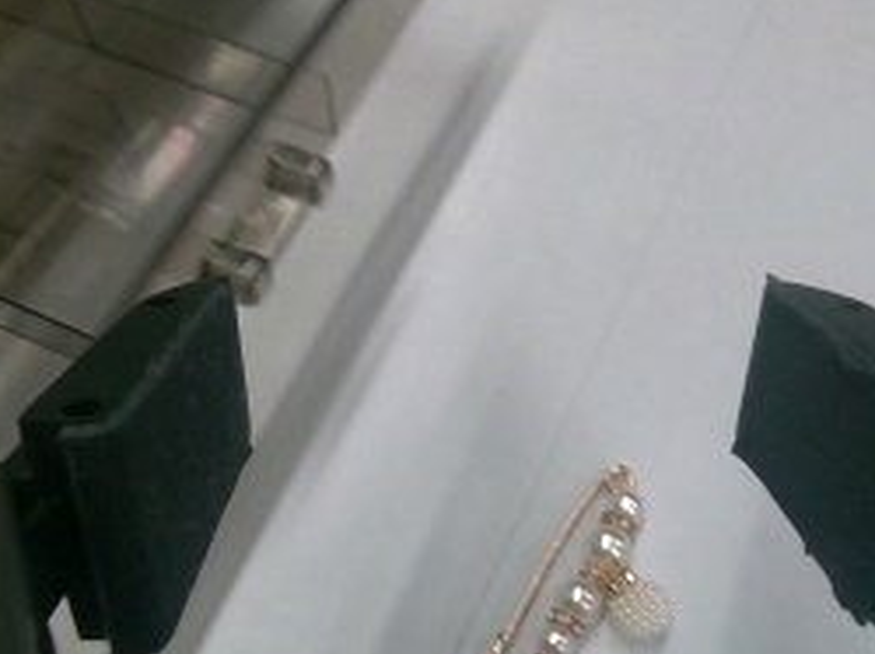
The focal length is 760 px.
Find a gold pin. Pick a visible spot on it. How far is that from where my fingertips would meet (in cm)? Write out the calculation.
Where the fingertips would meet: at (478, 369), depth ≈ 10.8 cm
Gold pin: at (638, 603), depth ≈ 15.3 cm
Forward = object depth - fingertip depth = 15.3 - 10.8 = 4.5 cm
Right of the fingertips ≈ 3.4 cm
Down from the fingertips ≈ 4.5 cm
Total distance = √(forward² + right² + down²) = √(4.5² + 3.4² + 4.5²) = 7.2 cm
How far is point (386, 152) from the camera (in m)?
0.211
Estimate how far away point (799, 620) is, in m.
0.155
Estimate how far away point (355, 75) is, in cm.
22.3
